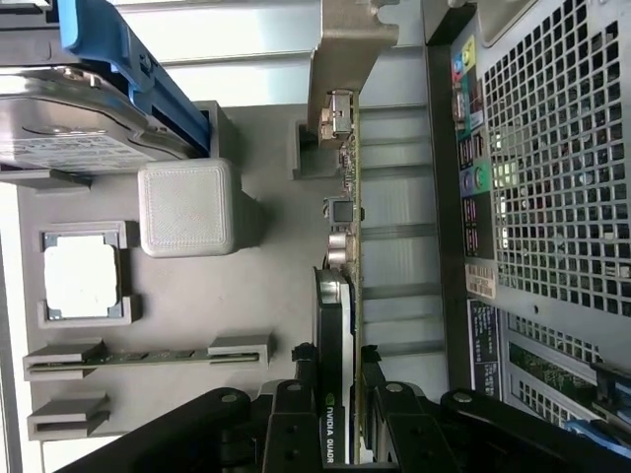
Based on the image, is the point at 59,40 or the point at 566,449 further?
the point at 59,40

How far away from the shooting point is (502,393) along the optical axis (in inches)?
9.66

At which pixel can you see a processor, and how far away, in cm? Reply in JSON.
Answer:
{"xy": [83, 275], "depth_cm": 23.5}

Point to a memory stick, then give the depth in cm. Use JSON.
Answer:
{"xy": [149, 358], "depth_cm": 23.7}

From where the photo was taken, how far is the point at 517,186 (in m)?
0.179

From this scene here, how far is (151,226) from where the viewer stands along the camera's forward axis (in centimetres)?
11.3

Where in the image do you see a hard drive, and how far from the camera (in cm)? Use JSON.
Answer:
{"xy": [69, 129], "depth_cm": 14.4}

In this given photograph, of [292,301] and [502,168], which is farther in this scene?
[292,301]

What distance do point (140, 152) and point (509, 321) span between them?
22.8 cm

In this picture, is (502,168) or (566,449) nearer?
(566,449)

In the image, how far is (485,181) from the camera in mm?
210

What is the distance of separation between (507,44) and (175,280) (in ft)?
0.746

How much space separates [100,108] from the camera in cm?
12.5

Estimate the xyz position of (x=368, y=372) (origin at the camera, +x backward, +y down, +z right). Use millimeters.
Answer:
(-131, 44, 18)

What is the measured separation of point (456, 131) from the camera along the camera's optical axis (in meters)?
0.237

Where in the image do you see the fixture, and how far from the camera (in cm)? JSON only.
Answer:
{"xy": [267, 296], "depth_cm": 25.5}

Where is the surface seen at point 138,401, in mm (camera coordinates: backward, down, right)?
(-253, 106, -116)

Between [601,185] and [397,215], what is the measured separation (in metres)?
0.138

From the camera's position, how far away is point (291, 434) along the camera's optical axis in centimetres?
8.2

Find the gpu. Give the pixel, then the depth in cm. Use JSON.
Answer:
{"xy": [335, 296], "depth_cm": 14.4}

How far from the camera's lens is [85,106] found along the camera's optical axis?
12.2 centimetres

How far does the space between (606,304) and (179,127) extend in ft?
0.586
